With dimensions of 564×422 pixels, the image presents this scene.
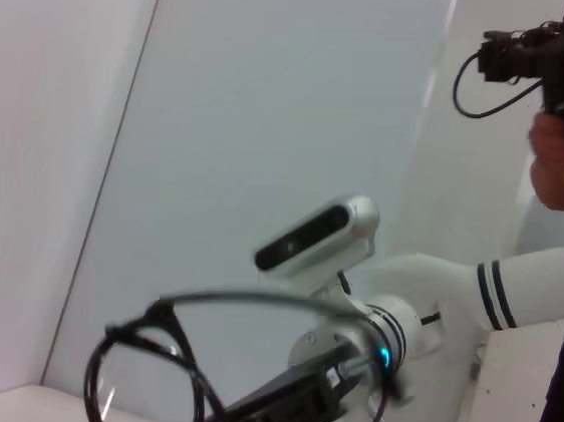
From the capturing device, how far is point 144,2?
32.41 inches

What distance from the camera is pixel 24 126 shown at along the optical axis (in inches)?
25.25

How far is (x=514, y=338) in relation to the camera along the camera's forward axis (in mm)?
1703

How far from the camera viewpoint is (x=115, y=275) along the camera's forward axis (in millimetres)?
807

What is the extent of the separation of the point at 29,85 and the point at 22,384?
37.2 centimetres

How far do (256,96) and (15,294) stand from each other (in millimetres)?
380

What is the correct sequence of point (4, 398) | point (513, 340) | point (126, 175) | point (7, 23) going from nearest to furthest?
1. point (7, 23)
2. point (4, 398)
3. point (126, 175)
4. point (513, 340)

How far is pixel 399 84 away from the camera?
0.782m

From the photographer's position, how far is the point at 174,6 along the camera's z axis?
0.841 meters

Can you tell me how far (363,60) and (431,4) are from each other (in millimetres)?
109

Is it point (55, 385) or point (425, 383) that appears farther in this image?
point (425, 383)

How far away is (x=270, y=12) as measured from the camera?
2.683 ft

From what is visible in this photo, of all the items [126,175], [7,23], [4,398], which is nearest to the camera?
[7,23]

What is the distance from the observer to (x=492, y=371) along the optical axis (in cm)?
172.7

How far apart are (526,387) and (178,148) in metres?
1.278

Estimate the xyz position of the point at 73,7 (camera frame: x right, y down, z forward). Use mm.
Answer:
(-228, -224, 681)

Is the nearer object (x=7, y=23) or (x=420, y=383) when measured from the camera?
(x=7, y=23)

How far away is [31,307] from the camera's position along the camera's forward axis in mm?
736

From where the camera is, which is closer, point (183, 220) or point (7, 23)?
point (7, 23)

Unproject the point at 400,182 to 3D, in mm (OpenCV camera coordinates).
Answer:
(149, -35, 768)

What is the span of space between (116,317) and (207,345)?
12.6cm

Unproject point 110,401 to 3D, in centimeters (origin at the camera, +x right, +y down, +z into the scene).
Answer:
(-21.9, 24.5, 78.5)

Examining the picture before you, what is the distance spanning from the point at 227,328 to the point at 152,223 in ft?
0.563
